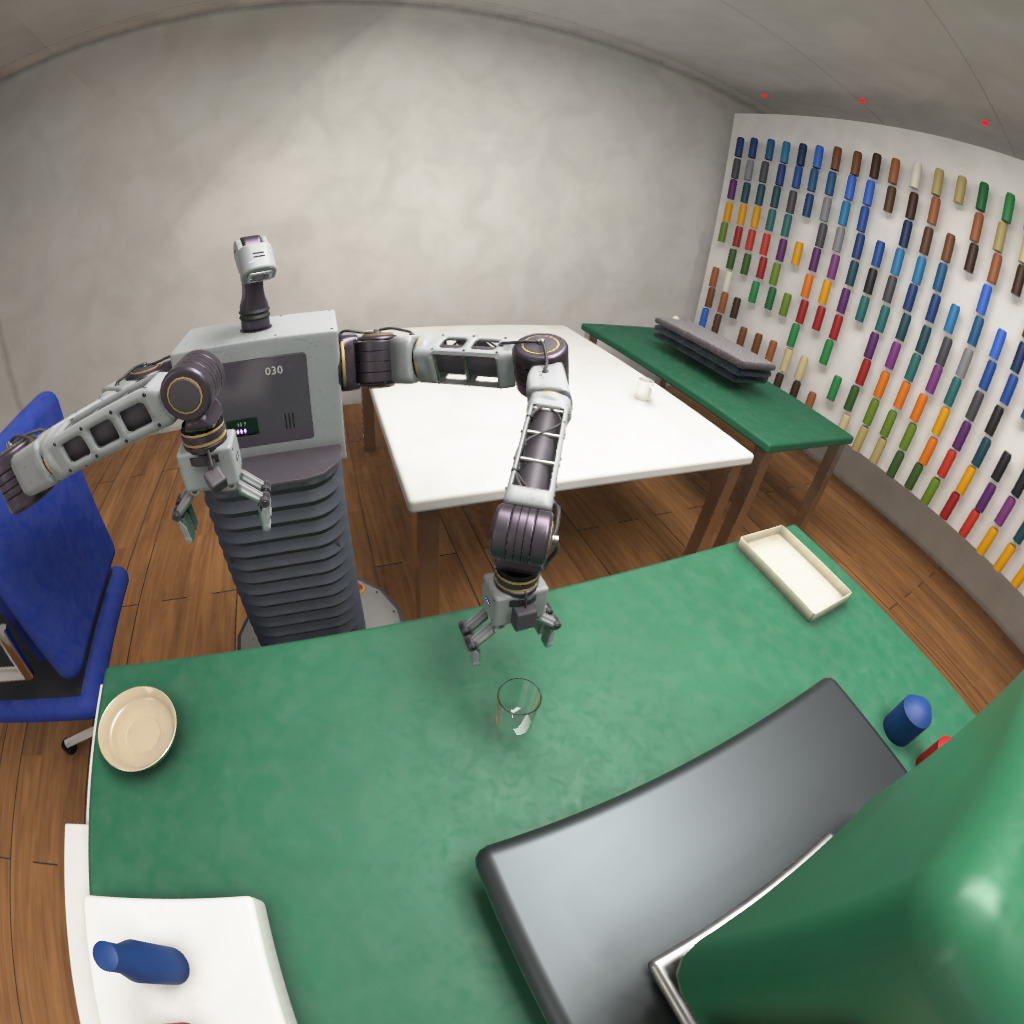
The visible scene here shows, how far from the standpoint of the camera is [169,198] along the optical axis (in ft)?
6.420

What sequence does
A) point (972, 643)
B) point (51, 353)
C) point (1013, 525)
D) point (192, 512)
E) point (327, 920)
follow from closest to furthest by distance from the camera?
point (327, 920) < point (192, 512) < point (1013, 525) < point (972, 643) < point (51, 353)

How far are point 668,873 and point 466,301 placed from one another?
3.480 m

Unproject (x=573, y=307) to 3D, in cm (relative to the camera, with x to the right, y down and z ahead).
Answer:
(50.1, -166.4, 358.1)

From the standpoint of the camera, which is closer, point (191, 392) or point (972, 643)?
point (191, 392)

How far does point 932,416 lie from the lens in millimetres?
2045

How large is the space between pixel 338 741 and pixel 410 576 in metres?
1.399

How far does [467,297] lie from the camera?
3.226m

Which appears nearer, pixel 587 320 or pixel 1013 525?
pixel 1013 525

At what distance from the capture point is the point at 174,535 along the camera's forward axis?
204.1cm

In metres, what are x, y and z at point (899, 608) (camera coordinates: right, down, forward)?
(2.332, 0.581, 2.132)

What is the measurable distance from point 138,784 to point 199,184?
3.210m

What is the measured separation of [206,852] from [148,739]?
0.231m

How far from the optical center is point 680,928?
393 millimetres

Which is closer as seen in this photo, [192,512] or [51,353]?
[192,512]

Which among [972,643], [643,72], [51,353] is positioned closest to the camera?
[972,643]

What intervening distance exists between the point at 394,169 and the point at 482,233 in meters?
0.792

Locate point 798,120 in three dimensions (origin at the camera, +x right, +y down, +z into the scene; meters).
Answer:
(2.146, -2.932, 2.199)

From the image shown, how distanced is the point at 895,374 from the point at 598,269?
2.387 metres

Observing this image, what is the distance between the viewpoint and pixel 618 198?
3095 mm

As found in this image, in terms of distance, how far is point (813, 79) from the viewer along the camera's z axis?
5.769 ft

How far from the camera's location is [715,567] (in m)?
1.104

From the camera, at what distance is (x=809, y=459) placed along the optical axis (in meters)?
3.564
